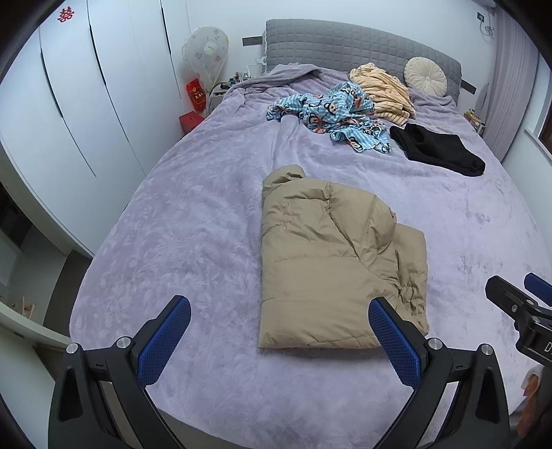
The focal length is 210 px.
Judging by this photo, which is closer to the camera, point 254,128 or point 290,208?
point 290,208

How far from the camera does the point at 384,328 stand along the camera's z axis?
0.09 m

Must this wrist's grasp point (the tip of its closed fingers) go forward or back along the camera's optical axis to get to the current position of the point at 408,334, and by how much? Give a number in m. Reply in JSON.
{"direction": "back", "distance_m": 0.056}

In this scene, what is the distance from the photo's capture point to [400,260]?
0.34m

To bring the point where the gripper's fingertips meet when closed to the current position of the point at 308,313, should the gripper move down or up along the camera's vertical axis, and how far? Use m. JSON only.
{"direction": "down", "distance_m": 0.069}

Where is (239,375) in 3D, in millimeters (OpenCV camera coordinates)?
(-62, 230, 296)

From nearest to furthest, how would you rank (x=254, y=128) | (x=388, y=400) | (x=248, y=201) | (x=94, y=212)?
(x=388, y=400)
(x=248, y=201)
(x=254, y=128)
(x=94, y=212)

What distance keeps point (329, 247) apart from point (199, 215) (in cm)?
34.7

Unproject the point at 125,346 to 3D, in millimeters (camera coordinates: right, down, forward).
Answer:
(-64, 46, 64)

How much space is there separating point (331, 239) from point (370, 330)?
0.15 meters

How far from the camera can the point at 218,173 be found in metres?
0.60

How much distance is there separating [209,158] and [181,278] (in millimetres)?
415

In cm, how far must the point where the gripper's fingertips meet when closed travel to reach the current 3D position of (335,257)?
21.1

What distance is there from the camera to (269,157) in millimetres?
644

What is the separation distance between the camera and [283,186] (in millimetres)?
426

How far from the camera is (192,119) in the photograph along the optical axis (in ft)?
5.55

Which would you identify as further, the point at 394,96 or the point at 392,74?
the point at 392,74

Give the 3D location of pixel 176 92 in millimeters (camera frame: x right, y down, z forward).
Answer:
(-939, -1346, 1489)

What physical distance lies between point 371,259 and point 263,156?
468mm

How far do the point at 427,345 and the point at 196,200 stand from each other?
0.58 meters

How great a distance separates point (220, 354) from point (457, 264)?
0.60m

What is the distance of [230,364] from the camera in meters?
0.31

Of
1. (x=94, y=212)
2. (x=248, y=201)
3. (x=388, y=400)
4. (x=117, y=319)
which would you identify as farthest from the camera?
(x=94, y=212)

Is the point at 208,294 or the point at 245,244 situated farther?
the point at 245,244

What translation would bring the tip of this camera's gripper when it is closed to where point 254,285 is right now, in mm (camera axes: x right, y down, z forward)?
(-44, 62, 284)

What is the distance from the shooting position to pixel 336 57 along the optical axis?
3.752 feet

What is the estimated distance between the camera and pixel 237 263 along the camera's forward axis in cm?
44.8
